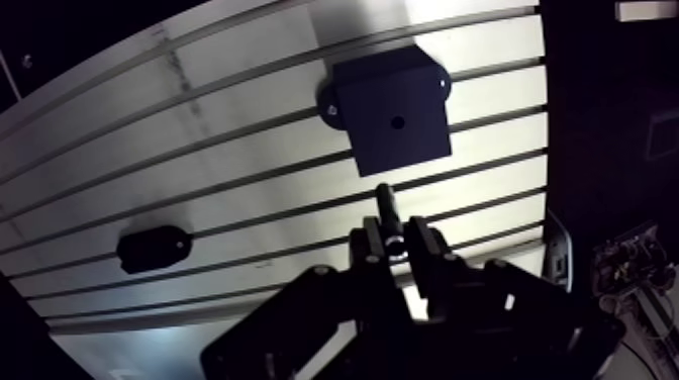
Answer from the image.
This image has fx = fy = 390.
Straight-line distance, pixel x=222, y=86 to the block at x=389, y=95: 6.2 in.
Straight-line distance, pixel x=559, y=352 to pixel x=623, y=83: 69.0 in.
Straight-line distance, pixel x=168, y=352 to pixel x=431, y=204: 17.5 in.
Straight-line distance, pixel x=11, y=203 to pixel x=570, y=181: 74.8 in.
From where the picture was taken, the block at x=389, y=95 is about 10.3 in away.
